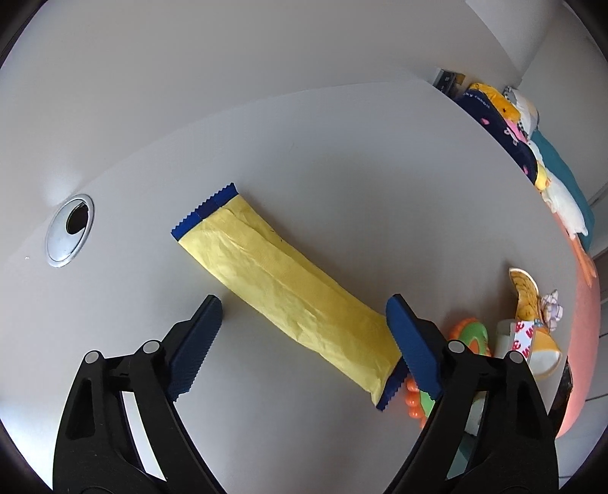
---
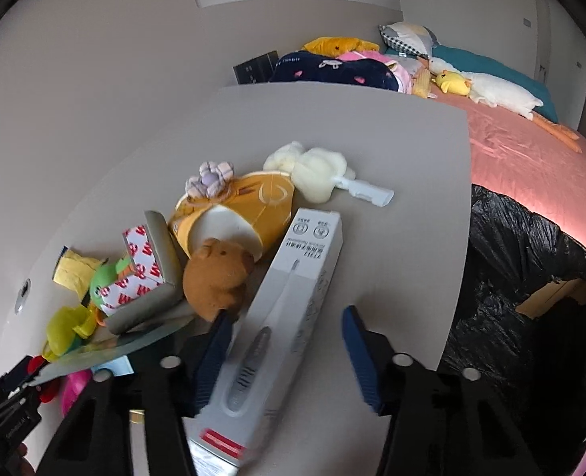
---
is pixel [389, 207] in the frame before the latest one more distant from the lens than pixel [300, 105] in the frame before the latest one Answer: No.
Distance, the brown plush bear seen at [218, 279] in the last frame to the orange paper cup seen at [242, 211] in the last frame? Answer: 4.9cm.
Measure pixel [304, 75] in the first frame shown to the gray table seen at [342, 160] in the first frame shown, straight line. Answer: 12.2cm.
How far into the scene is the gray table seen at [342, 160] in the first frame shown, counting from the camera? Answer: 18.1cm.
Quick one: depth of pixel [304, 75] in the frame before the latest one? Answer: 20.7cm.
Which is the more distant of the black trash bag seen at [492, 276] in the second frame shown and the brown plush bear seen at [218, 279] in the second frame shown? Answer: The black trash bag.
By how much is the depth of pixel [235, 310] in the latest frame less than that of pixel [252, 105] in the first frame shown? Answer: 7.9cm.
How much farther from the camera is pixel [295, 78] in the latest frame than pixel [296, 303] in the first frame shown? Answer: 37.7cm.
